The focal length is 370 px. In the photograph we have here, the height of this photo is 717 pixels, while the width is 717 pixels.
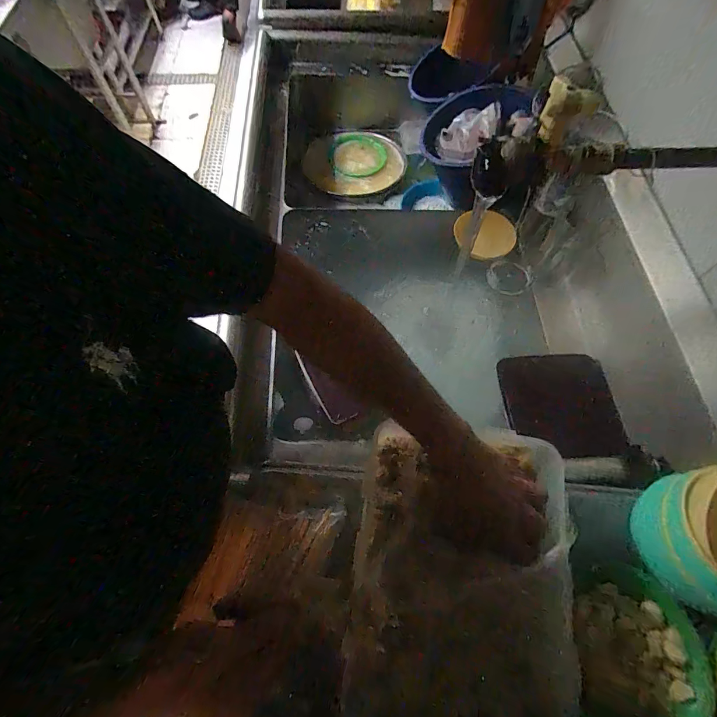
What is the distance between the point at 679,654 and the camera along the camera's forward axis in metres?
0.41

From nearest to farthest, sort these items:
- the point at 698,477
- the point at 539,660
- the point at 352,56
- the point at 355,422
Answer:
1. the point at 539,660
2. the point at 698,477
3. the point at 355,422
4. the point at 352,56

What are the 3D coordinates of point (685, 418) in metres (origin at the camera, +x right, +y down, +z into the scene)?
(0.503, 0.093, 0.567)

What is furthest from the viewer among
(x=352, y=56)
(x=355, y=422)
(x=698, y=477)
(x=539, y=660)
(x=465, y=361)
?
(x=352, y=56)

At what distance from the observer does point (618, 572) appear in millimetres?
453

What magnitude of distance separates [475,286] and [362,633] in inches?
24.35

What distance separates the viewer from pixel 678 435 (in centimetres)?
56.6

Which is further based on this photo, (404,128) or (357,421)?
(404,128)

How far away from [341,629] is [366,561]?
0.07 m

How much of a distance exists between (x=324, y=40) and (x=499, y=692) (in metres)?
1.32

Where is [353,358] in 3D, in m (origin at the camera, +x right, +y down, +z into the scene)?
(-0.006, 0.000, 0.440)

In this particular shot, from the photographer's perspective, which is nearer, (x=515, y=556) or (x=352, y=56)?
(x=515, y=556)

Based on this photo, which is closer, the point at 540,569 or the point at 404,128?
the point at 540,569

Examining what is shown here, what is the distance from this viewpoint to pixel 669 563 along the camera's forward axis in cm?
43.5

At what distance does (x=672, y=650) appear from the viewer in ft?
1.35

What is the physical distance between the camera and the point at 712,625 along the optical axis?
0.40 metres

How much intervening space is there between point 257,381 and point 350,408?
16.5cm

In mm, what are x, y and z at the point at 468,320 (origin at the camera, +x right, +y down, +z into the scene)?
(213, -73, 723)

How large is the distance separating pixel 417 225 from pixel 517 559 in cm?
66.3

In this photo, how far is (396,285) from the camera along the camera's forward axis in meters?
0.75

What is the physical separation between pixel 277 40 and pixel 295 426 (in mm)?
1058

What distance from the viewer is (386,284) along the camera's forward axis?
754mm

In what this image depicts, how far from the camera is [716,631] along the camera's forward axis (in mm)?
399
